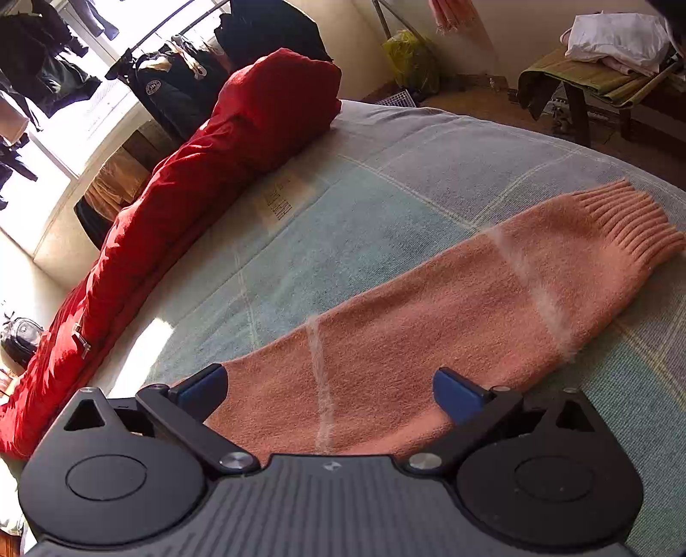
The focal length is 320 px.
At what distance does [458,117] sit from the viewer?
353 millimetres

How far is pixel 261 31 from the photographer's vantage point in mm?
1038

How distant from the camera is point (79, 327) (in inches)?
23.17

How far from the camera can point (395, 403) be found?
0.16 m

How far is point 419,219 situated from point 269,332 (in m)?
0.15

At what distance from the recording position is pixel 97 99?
142.1 centimetres

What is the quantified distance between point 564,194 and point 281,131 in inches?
17.26

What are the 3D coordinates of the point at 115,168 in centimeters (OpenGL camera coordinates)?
(-110.1, 64.0, -124.9)

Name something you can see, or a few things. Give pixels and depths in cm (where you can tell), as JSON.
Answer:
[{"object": "ribbed cuff", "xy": [635, 223]}, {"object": "pale checked bedsheet", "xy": [386, 180], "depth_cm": 30.3}]

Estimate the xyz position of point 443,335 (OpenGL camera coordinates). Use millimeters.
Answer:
(60, -22, -166)

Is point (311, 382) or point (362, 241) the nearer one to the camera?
point (311, 382)

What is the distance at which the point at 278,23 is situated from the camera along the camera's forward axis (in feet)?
3.23

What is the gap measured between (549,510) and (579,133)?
980mm

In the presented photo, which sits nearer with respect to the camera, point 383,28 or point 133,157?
point 133,157

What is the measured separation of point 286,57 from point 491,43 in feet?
4.16

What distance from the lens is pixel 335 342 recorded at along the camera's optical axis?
205mm

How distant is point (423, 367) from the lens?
0.528 feet

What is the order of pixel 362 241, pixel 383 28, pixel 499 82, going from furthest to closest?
pixel 383 28 → pixel 499 82 → pixel 362 241
